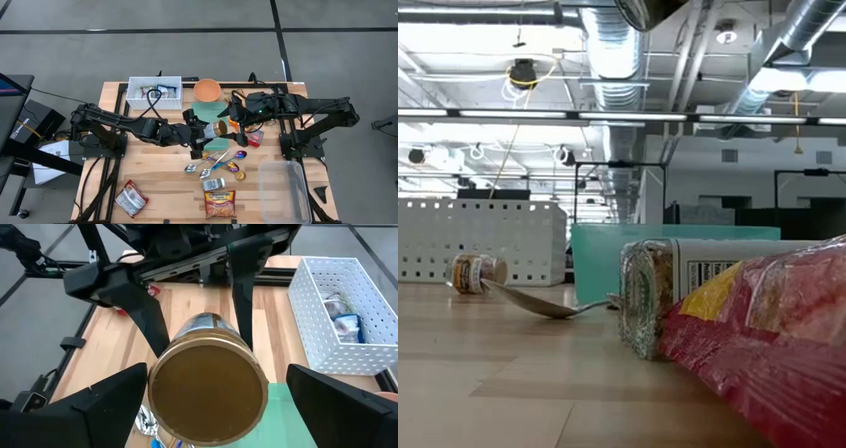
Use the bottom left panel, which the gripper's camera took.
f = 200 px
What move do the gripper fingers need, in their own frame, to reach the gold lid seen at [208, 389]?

Estimate: 6 millimetres left, 4 millimetres down and 10 millimetres back.

